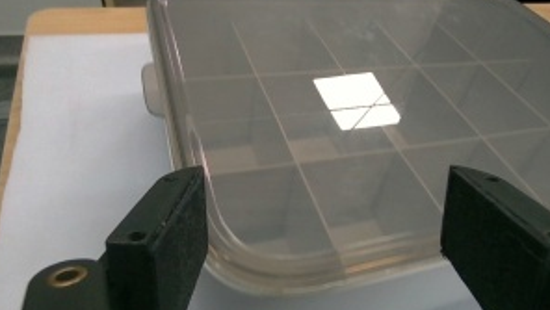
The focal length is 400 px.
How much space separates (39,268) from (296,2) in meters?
0.246

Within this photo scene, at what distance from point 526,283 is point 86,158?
0.857 feet

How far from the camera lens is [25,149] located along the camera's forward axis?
0.267 metres

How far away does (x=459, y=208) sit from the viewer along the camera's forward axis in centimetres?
9.1

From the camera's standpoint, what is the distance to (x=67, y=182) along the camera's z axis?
25.1 centimetres

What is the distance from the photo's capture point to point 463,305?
0.725 feet

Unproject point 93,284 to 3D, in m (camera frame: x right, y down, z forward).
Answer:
(-0.028, 0.020, 0.062)

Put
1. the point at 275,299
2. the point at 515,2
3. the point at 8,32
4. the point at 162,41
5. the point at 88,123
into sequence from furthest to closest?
the point at 8,32
the point at 515,2
the point at 88,123
the point at 162,41
the point at 275,299

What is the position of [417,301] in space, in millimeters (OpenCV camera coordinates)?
(67, 70, 186)

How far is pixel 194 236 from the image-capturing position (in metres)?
0.087

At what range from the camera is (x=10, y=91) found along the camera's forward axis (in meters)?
1.261

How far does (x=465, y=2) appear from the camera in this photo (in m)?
0.355

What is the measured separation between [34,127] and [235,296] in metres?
0.223

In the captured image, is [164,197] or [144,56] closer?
[164,197]

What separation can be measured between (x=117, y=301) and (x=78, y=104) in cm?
27.6

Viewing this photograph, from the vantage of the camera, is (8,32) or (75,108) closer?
(75,108)

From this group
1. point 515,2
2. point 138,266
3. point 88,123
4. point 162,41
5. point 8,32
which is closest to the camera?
point 138,266

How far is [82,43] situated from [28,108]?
97mm

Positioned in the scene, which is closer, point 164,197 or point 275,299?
point 164,197

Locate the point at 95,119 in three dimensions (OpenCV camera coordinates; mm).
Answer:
(-131, -26, 296)

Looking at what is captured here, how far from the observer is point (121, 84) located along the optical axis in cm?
33.0

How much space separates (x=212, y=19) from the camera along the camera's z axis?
273 mm

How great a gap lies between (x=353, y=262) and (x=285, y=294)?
0.091 feet
